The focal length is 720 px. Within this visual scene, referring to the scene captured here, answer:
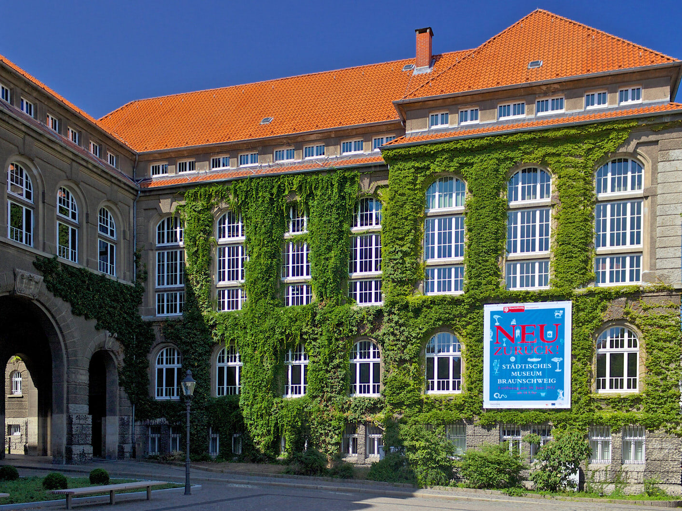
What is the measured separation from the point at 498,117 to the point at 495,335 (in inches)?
387

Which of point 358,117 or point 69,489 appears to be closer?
point 69,489

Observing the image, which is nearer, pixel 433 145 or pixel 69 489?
pixel 69 489

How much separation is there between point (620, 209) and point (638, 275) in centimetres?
288

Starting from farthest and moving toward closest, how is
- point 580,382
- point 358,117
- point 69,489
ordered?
point 358,117 > point 580,382 > point 69,489

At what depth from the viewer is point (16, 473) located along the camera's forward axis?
23862mm

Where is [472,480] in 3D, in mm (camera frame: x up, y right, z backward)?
(-8806, 5147, -28382)

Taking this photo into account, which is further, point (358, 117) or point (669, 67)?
point (358, 117)

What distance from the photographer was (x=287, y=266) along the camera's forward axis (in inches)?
1411

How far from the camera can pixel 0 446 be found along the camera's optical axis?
34.3 meters

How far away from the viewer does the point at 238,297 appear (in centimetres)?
3650

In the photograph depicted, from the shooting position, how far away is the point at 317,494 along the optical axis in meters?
25.6

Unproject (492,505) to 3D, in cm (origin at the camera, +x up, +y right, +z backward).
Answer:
(-842, 511, -2443)

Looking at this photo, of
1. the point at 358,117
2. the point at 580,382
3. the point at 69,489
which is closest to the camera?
the point at 69,489

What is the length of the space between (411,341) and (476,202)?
678cm

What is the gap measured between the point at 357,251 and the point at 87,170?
13417 millimetres

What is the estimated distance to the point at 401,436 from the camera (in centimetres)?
3033

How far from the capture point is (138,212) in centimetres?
3858

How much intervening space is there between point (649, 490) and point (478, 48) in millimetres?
21464

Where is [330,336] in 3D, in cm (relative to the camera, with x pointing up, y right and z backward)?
(-380, -50, -3375)

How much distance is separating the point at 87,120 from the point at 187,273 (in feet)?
29.4

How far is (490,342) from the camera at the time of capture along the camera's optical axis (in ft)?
101

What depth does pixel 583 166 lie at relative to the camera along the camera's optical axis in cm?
3079
